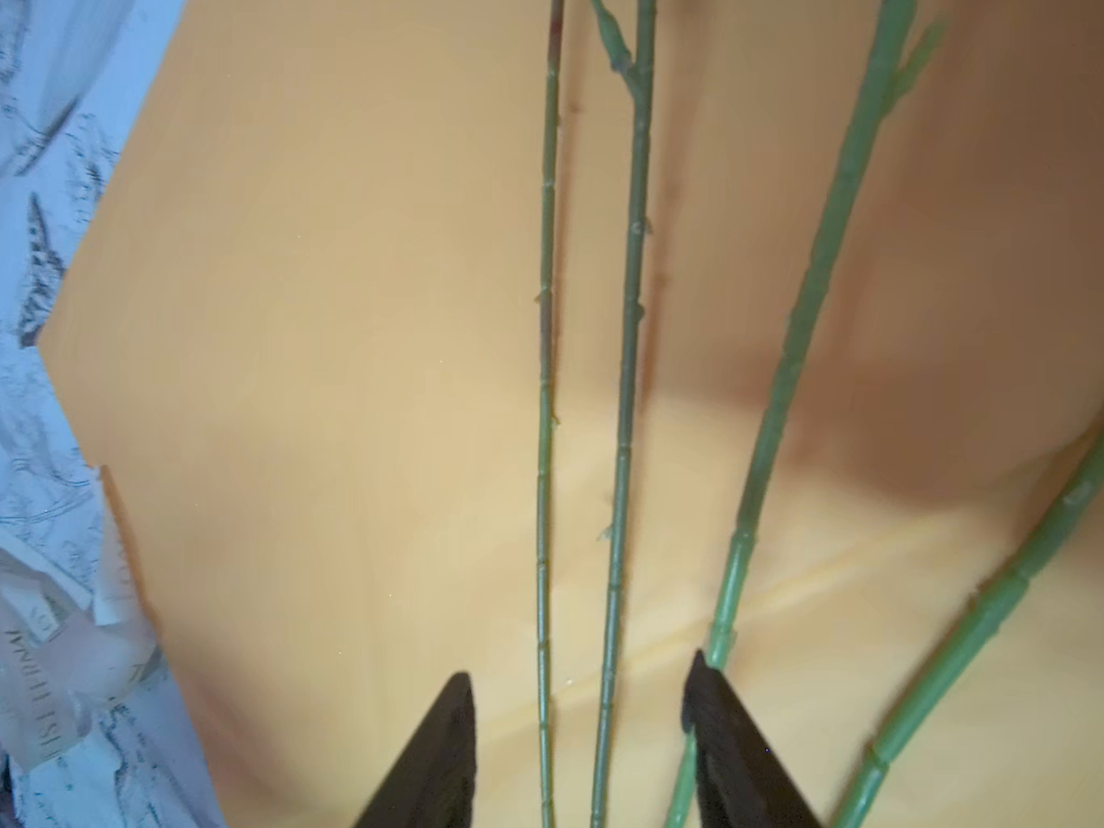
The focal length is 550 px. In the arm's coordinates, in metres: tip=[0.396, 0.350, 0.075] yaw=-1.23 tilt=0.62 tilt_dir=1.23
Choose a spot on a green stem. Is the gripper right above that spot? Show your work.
Green stem: pixel (944, 666)
Going straight down, the gripper lands at: (685, 571)
Gap right in the picture ≈ 0.059 m
Gap up in the picture ≈ -0.008 m
Picture right, in the arm's axes = (cos(yaw), sin(yaw)) = (cos(-1.23), sin(-1.23)) = (0.334, -0.942)
Picture up, in the arm's axes = (-sin(yaw), cos(yaw)) = (0.942, 0.334)
Move = gap right * picture right + gap up * picture up = 0.059 * (0.334, -0.942) + (-0.008) * (0.942, 0.334) = (0.012, -0.058) m
Target = tip + move = (0.396, 0.350) + (0.012, -0.058) = (0.408, 0.292) m
Length of the move = sqrt(0.012^2 + (-0.058)^2) = 0.059 m
Lined up (within 0.02 m)? 0.059 >= 0.02, so no
